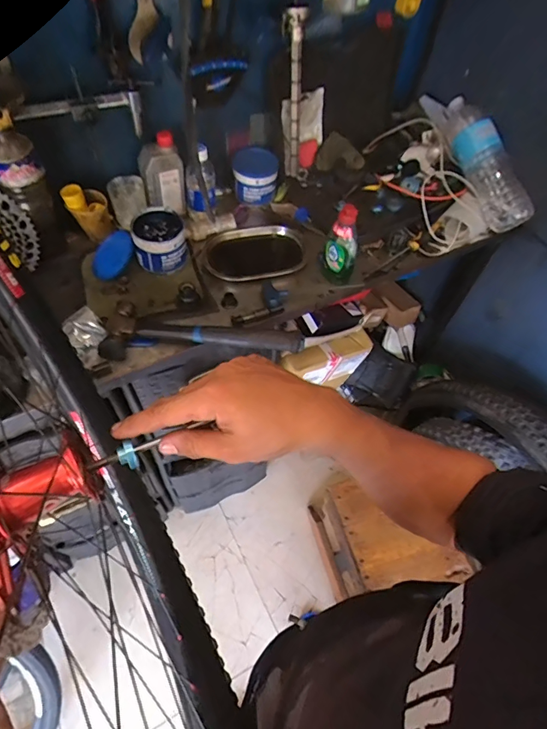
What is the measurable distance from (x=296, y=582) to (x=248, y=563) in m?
0.160

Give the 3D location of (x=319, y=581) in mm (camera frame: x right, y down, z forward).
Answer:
(143, 676, 1343)

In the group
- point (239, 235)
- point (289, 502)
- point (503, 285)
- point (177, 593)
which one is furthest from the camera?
point (289, 502)

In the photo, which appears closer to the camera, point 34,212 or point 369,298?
point 34,212

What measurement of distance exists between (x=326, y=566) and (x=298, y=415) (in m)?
1.163

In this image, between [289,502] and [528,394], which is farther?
[289,502]

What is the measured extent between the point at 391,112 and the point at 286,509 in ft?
4.045

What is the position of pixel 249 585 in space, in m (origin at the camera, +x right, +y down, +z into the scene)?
(-0.074, 0.683, 1.330)

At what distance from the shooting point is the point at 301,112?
3.070 ft

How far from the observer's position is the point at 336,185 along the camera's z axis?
39.55 inches

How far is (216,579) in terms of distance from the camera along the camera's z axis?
1333 millimetres

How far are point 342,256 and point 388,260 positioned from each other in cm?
16.8

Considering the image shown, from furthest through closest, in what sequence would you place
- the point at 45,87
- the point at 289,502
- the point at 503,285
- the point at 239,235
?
the point at 289,502 > the point at 503,285 > the point at 239,235 > the point at 45,87

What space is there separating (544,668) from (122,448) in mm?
297

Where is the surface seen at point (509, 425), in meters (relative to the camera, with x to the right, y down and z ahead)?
(0.547, 0.141, 1.003)

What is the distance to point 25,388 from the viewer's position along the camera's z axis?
695 mm

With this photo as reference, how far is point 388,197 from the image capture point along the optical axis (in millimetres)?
959

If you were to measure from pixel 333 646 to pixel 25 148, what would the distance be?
0.826 m

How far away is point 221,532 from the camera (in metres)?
1.416

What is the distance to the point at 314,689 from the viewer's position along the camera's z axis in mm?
383

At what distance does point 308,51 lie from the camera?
39.01 inches

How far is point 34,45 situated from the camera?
2.099ft

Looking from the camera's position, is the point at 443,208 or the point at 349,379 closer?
the point at 443,208
